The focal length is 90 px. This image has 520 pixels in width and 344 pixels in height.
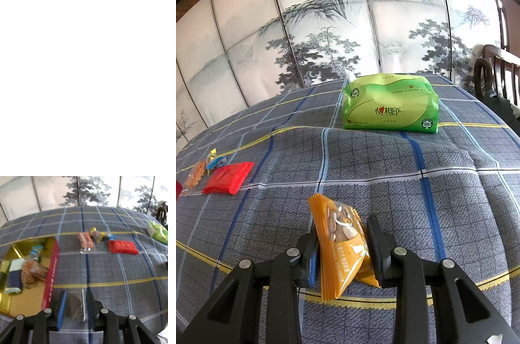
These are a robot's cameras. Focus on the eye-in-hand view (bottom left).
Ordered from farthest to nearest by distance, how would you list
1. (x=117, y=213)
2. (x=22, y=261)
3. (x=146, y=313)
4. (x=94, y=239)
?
(x=117, y=213) > (x=94, y=239) > (x=22, y=261) > (x=146, y=313)

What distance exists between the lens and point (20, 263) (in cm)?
24.3

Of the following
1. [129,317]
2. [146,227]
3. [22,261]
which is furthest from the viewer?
[146,227]

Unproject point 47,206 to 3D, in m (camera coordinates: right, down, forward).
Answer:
(-0.418, -0.658, 0.931)

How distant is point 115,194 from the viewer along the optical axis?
887 mm

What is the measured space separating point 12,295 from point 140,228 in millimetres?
624

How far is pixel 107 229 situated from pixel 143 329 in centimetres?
38.1

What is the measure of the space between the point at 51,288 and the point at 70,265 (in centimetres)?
9.0

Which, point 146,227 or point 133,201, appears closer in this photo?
point 146,227

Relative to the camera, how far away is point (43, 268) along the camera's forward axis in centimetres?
22.0

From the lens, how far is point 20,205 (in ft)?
2.631

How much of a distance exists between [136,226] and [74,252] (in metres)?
0.382

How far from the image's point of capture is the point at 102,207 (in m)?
0.571

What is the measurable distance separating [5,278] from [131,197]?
1.425 metres

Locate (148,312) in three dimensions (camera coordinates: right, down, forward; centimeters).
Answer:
(17.1, 12.8, 17.1)

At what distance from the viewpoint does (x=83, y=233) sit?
32.4 cm

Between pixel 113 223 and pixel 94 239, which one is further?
pixel 113 223

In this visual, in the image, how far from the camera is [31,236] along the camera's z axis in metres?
0.364

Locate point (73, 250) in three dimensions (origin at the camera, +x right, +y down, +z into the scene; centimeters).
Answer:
(-3.4, -3.1, 29.8)

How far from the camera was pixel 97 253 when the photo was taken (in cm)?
29.0

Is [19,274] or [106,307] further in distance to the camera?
[19,274]

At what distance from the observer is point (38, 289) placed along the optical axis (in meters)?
0.215

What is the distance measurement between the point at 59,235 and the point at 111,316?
34.1 cm
